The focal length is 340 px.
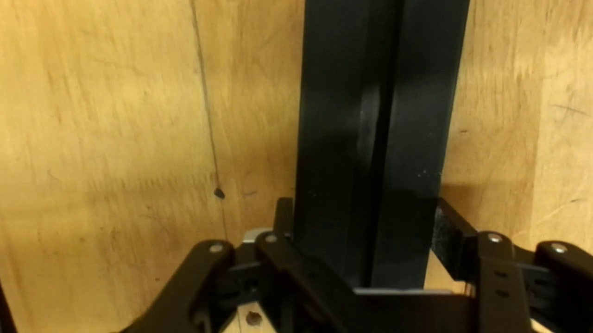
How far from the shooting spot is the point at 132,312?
201 millimetres

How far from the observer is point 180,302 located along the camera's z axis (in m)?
0.089

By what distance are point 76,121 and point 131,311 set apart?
0.112 meters

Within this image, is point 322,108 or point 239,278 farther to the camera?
point 322,108

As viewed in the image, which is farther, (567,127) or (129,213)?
(129,213)

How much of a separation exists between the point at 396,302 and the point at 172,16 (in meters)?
0.150

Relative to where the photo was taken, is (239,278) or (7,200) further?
(7,200)

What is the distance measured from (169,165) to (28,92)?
0.260ft

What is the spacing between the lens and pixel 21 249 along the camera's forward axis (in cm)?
19.6

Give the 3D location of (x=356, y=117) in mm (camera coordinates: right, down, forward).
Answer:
(25, -22, 144)

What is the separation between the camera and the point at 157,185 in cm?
17.9

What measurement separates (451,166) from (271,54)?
10.0 centimetres

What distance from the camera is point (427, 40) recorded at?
134 mm

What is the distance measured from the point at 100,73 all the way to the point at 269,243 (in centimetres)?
12.3

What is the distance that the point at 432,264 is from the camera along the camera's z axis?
0.177 m

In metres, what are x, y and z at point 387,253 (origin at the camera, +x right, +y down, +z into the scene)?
(0.041, 0.039, 0.155)

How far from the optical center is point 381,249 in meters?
0.155

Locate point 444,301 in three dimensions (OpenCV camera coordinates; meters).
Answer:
(0.040, 0.037, 0.093)

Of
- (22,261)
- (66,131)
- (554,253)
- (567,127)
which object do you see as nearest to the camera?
(554,253)

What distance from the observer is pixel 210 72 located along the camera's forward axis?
6.35 inches

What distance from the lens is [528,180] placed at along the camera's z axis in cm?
16.1

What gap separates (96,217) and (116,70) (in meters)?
0.081

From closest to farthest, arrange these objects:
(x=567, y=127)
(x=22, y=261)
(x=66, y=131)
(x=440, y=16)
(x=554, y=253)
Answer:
(x=554, y=253) < (x=440, y=16) < (x=567, y=127) < (x=66, y=131) < (x=22, y=261)
